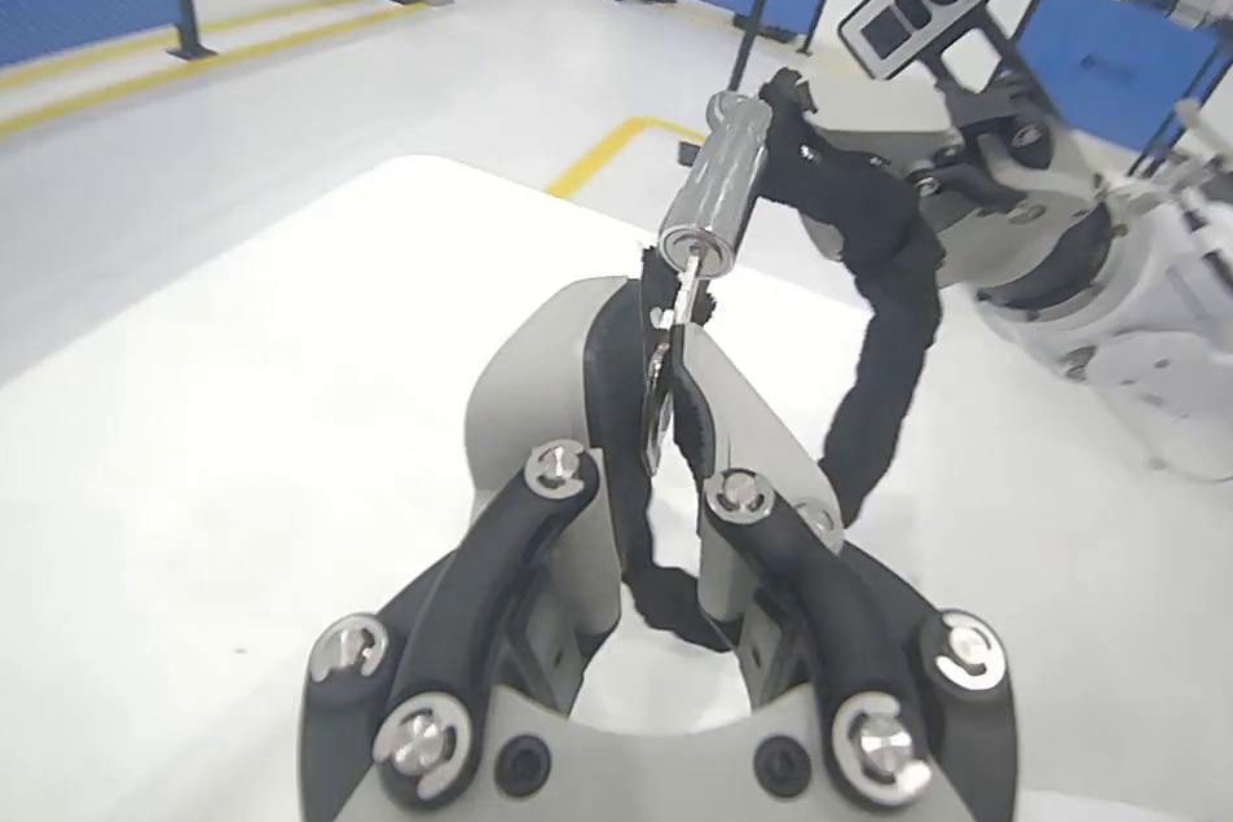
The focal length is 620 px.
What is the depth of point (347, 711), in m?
0.067
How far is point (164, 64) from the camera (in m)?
2.326
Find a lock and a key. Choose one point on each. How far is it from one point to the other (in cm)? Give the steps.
Lock: at (714, 188), depth: about 13.5 cm
Key: at (681, 298), depth: about 13.2 cm
Offset in the image plane: about 2.5 cm
Depth offset = 13.5 - 13.2 = 0.3 cm
Distance = sqrt(offset in the image plane^2 + depth offset^2) = sqrt(2.5^2 + 0.3^2) = 2.5 cm
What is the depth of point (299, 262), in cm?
51.7
